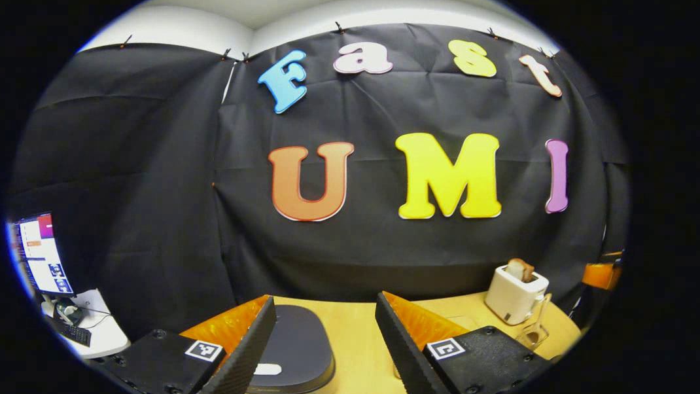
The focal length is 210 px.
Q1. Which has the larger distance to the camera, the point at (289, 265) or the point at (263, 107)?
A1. The point at (263, 107)

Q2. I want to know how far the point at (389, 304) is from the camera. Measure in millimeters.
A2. 121mm

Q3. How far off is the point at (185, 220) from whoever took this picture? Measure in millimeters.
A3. 626mm

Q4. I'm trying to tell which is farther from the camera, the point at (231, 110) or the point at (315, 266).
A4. The point at (231, 110)

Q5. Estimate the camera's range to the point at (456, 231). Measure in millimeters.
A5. 557mm

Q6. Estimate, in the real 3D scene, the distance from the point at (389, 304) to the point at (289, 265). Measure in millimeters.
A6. 611mm

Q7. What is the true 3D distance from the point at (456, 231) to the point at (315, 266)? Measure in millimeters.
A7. 466mm

